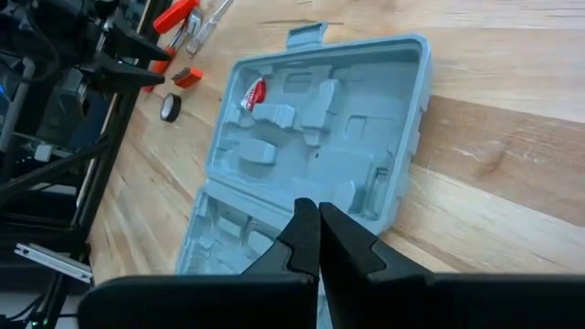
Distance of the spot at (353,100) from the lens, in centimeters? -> 21.4 cm, roughly.
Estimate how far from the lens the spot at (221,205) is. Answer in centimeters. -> About 28.9 cm from the camera.
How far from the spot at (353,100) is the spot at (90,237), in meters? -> Close to 0.645 m.
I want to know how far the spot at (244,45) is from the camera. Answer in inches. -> The camera is 13.8 in from the spot at (244,45).
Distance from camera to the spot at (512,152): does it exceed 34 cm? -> no
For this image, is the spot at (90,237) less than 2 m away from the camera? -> yes
